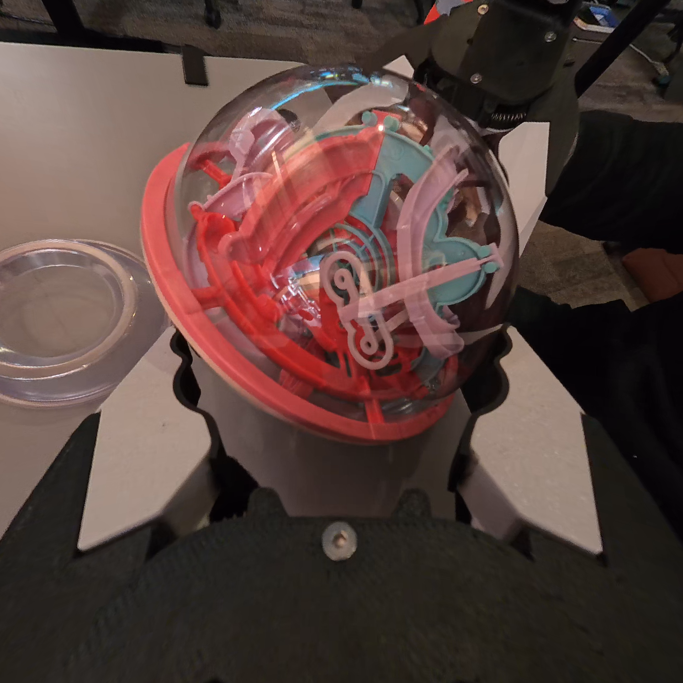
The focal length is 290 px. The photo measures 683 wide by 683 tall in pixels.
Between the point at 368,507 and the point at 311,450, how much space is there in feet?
0.176

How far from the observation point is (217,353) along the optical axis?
0.265ft

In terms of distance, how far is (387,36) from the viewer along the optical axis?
5.246 feet

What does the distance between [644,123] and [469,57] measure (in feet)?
0.728

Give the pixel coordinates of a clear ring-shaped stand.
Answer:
(63, 314)

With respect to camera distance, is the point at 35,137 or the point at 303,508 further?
the point at 35,137

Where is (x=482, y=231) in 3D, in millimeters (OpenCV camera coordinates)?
(48, -38, 98)

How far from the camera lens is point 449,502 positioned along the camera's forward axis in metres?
0.209

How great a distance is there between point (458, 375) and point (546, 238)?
171.6 centimetres

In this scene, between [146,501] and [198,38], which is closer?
[146,501]

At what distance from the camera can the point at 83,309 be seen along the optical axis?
185mm

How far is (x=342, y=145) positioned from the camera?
9.2 cm

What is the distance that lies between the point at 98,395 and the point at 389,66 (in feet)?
0.858

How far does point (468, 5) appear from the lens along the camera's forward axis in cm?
16.1

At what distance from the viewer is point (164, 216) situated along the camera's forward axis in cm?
8.9

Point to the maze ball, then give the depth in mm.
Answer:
(332, 251), 91 mm

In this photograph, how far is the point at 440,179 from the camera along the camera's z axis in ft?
0.313

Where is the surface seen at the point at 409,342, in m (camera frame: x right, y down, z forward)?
(0.022, 0.000, 0.092)

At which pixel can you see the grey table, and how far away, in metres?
[74,148], 0.215 metres

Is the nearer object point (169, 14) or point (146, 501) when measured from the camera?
point (146, 501)
